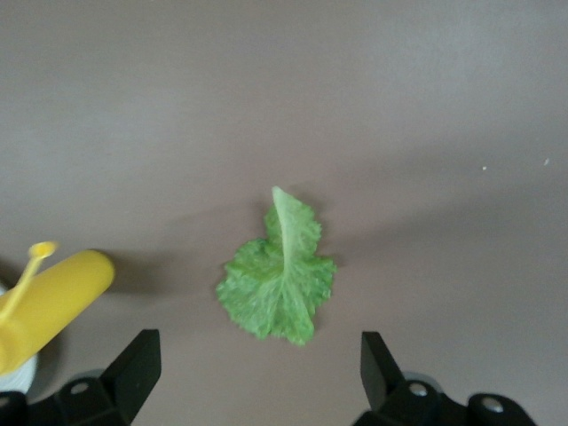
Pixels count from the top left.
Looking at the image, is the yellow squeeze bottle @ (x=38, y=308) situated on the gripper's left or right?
Left.

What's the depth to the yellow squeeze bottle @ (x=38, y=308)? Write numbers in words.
Twenty-four centimetres.

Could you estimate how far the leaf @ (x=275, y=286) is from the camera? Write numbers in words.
Thirty-five centimetres.

